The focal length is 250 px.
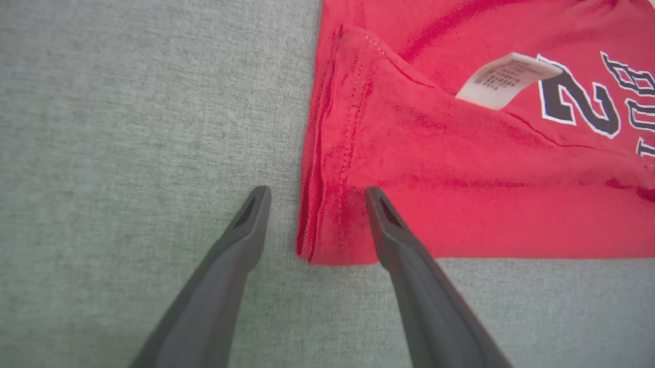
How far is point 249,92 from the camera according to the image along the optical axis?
10.6 cm

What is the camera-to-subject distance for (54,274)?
84mm

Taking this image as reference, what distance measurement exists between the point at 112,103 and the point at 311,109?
78mm

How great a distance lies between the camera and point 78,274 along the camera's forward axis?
0.086 meters

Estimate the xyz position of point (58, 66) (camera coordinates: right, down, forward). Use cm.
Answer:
(-10.5, -4.4, 9.2)

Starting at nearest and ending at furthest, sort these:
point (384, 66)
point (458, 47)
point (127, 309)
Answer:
1. point (127, 309)
2. point (384, 66)
3. point (458, 47)

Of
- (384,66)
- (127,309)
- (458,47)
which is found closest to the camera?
(127,309)

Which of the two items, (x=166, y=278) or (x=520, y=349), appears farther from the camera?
(x=520, y=349)

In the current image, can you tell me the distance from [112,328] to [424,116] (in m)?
0.152

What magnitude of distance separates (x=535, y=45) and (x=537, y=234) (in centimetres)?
11.9

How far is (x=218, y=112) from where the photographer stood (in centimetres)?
10.2

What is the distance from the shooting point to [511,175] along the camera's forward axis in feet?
0.425

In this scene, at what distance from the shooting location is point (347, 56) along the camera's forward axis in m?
0.111

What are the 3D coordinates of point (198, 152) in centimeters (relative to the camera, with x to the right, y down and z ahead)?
(-5.1, -1.0, 9.9)

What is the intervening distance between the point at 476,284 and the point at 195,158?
0.464ft

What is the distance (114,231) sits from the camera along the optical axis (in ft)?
0.295

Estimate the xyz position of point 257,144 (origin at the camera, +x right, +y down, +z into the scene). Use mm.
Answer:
(-28, -14, 104)

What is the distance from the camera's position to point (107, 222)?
0.295 ft

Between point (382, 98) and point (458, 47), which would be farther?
point (458, 47)

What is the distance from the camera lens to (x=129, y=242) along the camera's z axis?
0.091 metres

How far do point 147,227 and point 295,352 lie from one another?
0.075 meters

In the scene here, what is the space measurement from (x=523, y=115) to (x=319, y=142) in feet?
0.385
